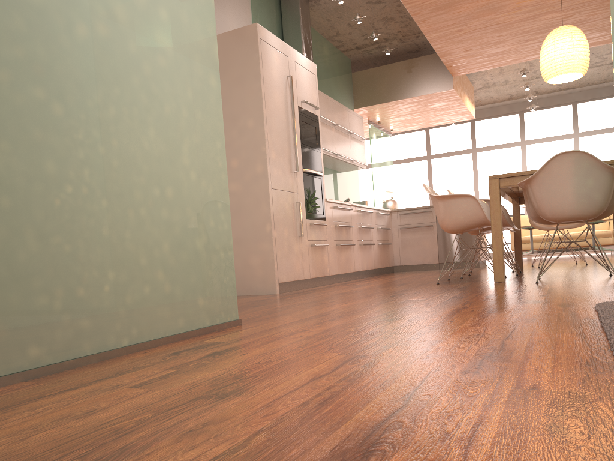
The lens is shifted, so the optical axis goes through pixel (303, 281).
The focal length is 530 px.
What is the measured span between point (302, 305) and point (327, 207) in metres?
2.55

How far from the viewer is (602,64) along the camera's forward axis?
31.3ft

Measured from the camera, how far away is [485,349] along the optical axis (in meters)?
1.44

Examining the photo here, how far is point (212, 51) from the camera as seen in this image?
235 cm

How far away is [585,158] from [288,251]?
2412mm

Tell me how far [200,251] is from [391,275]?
15.7ft

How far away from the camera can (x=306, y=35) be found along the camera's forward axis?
6.27 metres

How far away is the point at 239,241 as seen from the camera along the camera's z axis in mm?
4644

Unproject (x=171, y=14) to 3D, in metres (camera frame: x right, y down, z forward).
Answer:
(-0.52, -1.07, 2.11)

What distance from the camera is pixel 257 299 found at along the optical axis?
4014 millimetres

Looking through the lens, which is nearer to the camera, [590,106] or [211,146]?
[211,146]

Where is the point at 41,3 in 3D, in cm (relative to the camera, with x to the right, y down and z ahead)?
(-78, -83, 157)

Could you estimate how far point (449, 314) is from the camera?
2.28 m

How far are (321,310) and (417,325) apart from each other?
2.91ft

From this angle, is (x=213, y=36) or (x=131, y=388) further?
(x=213, y=36)

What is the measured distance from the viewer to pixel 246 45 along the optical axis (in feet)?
14.7

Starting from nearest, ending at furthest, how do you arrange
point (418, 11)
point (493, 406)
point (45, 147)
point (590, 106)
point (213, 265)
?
point (493, 406) < point (45, 147) < point (213, 265) < point (418, 11) < point (590, 106)

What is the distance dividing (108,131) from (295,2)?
5235 mm

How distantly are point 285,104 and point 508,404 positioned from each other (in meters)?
4.32

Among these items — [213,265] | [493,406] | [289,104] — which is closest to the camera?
[493,406]

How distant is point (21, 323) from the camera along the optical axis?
57.9 inches

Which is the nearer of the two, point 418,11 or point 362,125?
point 418,11

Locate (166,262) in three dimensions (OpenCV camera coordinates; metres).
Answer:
(-0.52, -0.08, 2.02)
